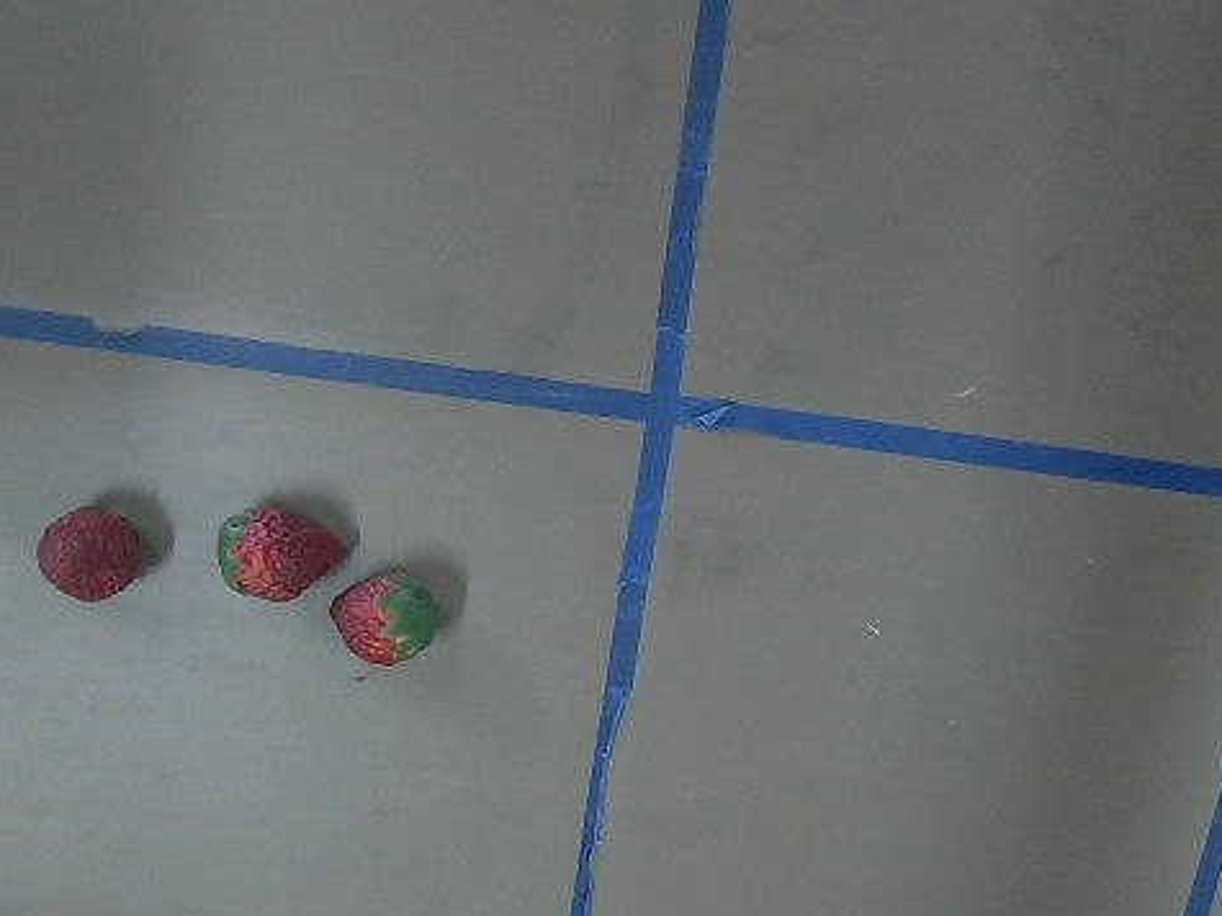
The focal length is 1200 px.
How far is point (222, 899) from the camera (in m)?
0.447
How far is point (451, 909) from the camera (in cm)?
45.2
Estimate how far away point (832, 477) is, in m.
0.412
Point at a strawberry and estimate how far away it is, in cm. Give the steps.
Pixel: (273, 551)
Edges: (220, 536), (327, 572)
Span in the image = sqrt((327 - 220)**2 + (572 - 536)**2) = 113 px
Real span ~ 3.6 cm
Depth = focal length * real span / span in the image = 1200 * 3.6 / 113 = 38.2 cm
